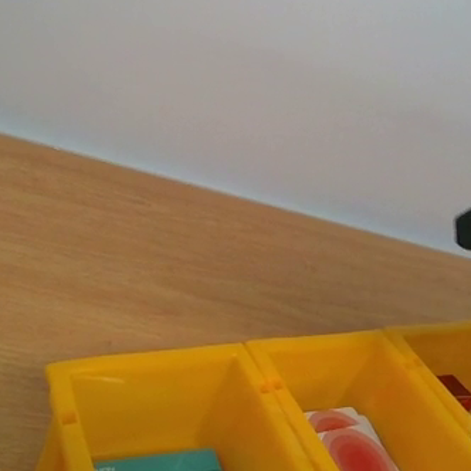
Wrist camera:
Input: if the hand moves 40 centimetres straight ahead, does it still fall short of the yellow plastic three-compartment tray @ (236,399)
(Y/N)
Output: N.
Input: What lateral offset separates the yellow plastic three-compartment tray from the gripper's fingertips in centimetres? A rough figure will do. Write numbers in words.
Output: Right by one centimetre.
